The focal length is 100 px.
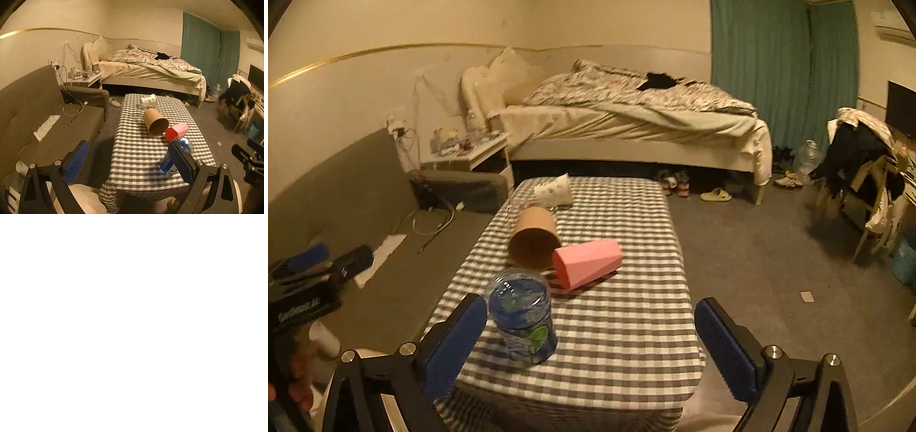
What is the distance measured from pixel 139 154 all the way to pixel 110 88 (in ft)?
5.540

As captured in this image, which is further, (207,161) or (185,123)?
(185,123)

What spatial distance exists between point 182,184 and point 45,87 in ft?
3.630

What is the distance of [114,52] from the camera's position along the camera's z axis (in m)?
1.846

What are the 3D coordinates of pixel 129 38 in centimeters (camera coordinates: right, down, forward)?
(-6.5, -199.7, 246.6)

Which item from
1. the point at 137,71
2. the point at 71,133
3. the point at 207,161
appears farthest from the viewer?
the point at 137,71

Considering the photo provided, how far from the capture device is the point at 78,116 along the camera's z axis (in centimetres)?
77.4

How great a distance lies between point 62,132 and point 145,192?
0.665 metres

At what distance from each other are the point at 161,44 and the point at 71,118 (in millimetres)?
2929

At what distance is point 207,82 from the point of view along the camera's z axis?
283.3cm

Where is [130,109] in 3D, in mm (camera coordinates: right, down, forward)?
(-9, 14, 534)

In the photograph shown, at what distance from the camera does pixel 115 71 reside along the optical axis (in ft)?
5.047

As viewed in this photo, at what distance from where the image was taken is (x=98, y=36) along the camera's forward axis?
1.792 metres

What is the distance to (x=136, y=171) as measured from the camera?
0.843 ft

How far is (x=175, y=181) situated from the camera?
225 millimetres

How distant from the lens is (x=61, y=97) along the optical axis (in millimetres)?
879

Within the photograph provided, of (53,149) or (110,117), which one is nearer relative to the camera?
(53,149)

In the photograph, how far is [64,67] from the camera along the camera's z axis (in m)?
1.030

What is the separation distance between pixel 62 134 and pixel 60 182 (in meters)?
0.718

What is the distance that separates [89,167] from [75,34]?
5.485ft

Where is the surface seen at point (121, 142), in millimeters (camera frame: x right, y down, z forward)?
(-39, 126, 351)

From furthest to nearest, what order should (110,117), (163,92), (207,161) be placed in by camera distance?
(163,92) > (110,117) > (207,161)

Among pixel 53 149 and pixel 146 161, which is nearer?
pixel 146 161
